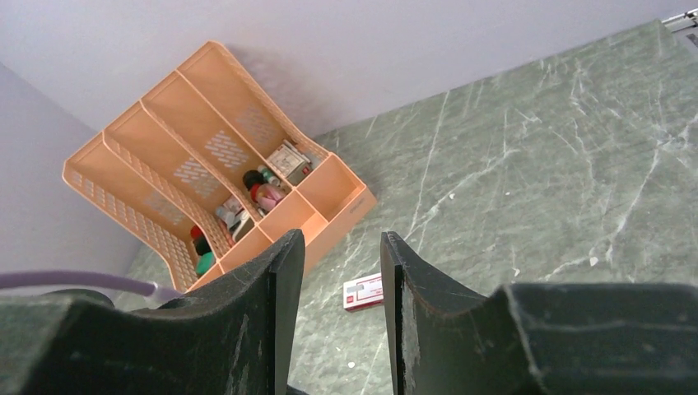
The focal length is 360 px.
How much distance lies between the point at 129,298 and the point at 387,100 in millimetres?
685

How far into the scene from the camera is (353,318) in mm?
476

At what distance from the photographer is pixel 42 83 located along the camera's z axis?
768 millimetres

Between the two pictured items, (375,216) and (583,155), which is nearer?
(583,155)

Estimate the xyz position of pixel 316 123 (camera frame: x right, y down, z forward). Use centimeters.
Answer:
(-8.4, -15.7, 77.3)

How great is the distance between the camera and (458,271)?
0.446 metres

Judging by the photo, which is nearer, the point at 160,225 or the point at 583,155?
the point at 583,155

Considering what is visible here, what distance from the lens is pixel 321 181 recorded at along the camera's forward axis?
1.878ft

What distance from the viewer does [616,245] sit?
37.9 centimetres

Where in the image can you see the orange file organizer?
[214,156]

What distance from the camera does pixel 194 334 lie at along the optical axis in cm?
5.0

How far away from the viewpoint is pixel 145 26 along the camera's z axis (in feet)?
2.099

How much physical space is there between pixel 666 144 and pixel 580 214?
0.437 feet

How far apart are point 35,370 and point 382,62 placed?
676 millimetres

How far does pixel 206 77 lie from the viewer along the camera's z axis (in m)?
0.652

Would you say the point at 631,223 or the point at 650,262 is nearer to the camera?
the point at 650,262

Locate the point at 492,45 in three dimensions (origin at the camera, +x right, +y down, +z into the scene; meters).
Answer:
(0.233, -0.256, 0.604)

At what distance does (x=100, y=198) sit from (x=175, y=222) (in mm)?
159
